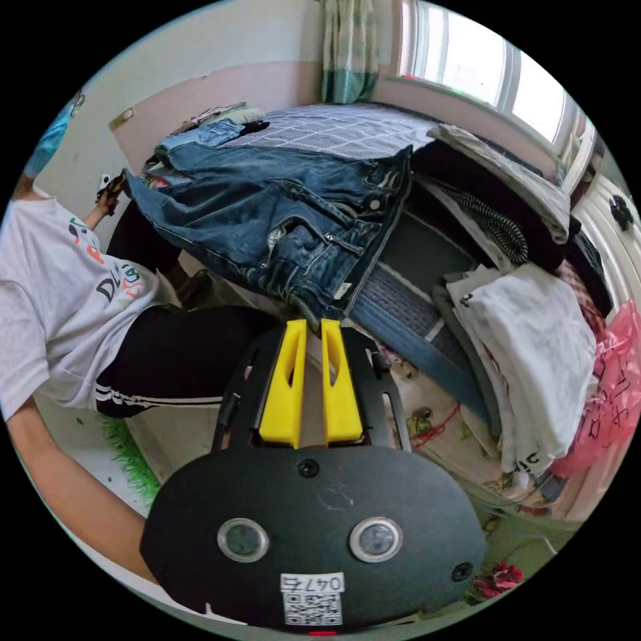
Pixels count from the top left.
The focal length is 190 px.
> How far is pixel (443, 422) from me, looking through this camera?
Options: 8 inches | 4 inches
8 inches
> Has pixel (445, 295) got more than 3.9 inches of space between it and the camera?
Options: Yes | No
Yes
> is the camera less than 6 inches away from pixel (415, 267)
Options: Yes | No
No
